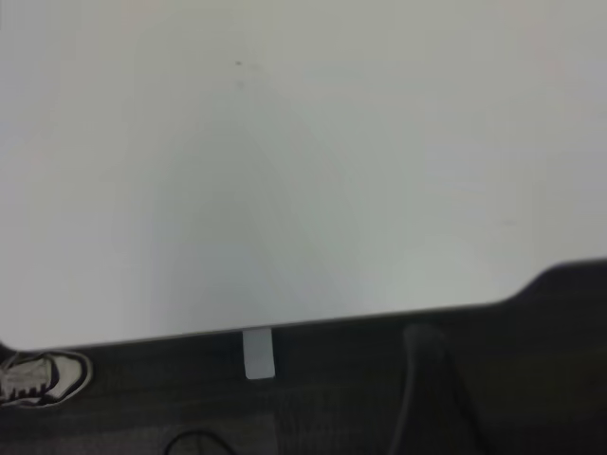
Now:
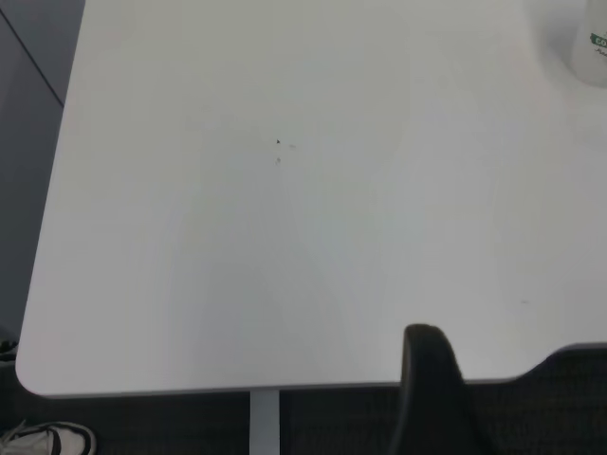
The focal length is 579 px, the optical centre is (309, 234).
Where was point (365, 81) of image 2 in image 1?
out of view
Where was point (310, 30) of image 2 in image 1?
out of view
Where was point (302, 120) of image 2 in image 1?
[259, 38]
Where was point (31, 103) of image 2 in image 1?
out of view
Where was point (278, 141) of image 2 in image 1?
[238, 63]
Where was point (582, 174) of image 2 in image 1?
[563, 79]
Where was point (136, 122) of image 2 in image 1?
[75, 53]
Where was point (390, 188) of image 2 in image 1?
[360, 109]
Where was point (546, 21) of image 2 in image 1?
out of view
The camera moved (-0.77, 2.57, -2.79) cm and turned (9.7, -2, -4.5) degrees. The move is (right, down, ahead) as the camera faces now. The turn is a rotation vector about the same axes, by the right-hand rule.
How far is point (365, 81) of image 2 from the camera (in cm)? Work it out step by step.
Match in image 1: out of view, so can't triangulate
Depth by eye ≈ 59.4 cm
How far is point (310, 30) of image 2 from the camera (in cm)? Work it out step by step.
Match in image 1: out of view, so can't triangulate
Depth by eye ≈ 63.0 cm
